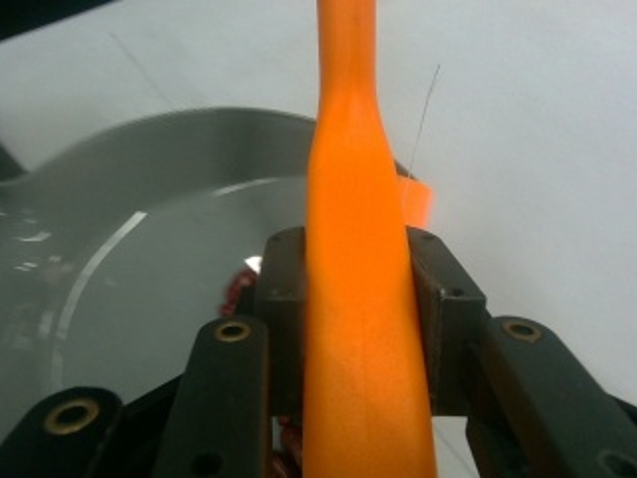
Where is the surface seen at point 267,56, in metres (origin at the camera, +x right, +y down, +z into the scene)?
(-0.033, -0.117, 0.277)

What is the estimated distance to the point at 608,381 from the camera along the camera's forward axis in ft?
0.470

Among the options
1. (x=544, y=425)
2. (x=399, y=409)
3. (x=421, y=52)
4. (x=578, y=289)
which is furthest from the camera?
(x=421, y=52)

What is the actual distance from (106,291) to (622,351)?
0.648ft

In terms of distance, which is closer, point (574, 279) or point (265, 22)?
point (574, 279)

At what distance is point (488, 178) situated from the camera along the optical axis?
0.200 metres

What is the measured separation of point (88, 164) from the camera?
0.174 m

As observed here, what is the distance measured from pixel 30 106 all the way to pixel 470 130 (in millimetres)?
263

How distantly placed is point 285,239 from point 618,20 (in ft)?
0.924

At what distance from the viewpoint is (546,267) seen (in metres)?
0.170

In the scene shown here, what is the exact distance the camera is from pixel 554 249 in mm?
175

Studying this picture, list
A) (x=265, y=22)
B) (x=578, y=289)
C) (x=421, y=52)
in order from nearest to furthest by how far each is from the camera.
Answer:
(x=578, y=289) → (x=421, y=52) → (x=265, y=22)

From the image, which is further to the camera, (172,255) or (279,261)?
(172,255)

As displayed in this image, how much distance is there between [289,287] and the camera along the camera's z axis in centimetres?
8.0

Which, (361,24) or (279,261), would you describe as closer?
(279,261)

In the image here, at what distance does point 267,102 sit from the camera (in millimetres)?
249

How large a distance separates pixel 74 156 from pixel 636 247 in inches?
8.88

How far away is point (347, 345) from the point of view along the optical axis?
7.8 cm

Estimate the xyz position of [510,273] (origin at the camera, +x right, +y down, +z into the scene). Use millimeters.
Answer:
(75, 14, 170)

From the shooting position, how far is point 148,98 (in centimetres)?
26.2

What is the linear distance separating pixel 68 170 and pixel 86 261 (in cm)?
4.1

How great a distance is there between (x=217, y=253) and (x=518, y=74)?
0.628 feet

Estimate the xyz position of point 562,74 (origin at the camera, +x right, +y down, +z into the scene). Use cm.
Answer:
(13.4, -9.0, 23.9)
